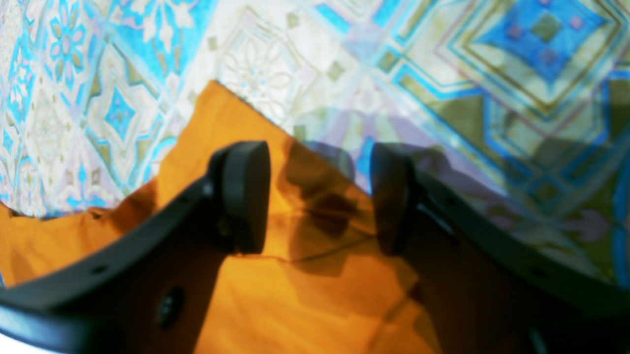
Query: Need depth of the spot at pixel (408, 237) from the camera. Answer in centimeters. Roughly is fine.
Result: 9 cm
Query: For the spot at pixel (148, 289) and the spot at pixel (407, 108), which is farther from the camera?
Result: The spot at pixel (407, 108)
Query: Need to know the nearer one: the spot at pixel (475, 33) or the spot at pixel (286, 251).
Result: The spot at pixel (475, 33)
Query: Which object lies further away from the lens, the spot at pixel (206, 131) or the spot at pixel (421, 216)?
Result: The spot at pixel (206, 131)
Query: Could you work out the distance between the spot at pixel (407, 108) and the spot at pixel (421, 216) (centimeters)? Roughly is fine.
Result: 5 cm
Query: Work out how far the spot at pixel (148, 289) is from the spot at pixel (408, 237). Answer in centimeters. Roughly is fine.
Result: 8 cm
